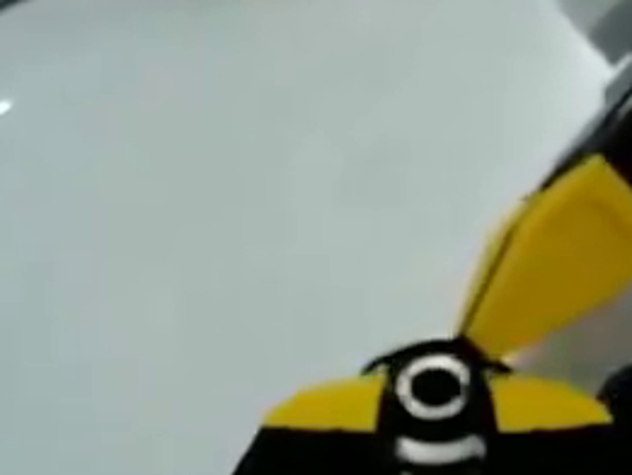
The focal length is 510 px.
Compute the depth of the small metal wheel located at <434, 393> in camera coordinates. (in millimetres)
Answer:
~125 millimetres.
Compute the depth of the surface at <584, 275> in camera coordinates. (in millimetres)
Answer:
~101 millimetres.
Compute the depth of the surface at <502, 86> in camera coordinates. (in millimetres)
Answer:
~291 millimetres.
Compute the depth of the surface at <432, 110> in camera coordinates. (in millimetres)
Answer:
~278 millimetres.
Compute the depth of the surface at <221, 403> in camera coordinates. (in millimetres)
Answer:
~159 millimetres.
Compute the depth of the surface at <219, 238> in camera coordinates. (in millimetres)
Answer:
~221 millimetres.
